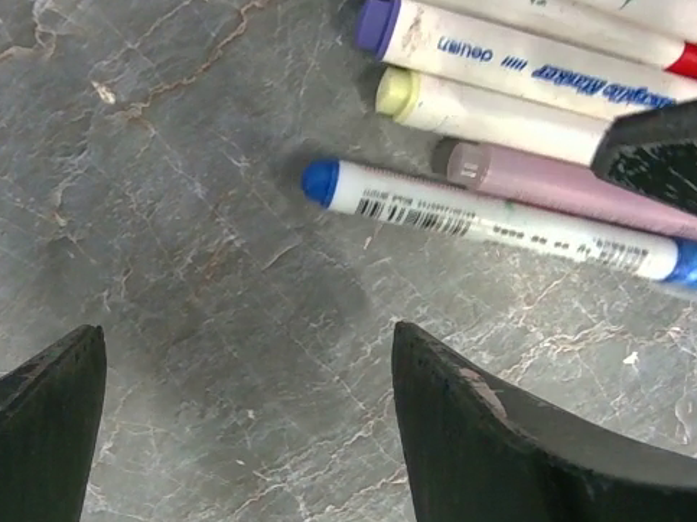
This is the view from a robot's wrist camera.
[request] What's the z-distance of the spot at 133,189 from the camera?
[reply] around 14.7 cm
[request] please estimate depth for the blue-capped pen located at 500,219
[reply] around 15.4 cm
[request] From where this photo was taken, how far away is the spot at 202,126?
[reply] around 14.6 cm
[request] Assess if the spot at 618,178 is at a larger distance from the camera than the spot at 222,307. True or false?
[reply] false
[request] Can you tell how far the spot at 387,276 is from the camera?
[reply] around 16.5 cm
